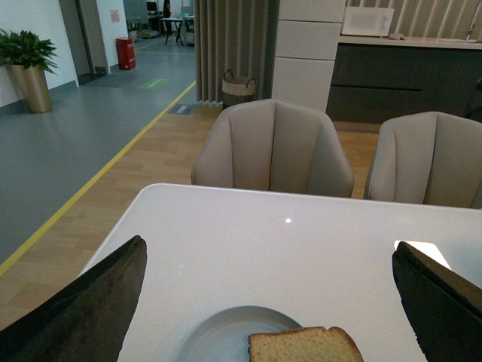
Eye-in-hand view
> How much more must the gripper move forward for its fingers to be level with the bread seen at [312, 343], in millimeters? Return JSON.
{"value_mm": 161}
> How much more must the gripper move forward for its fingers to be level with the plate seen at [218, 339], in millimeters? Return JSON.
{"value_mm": 192}
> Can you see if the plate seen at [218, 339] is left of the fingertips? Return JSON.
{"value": true}
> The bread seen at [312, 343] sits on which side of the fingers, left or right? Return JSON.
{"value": "right"}
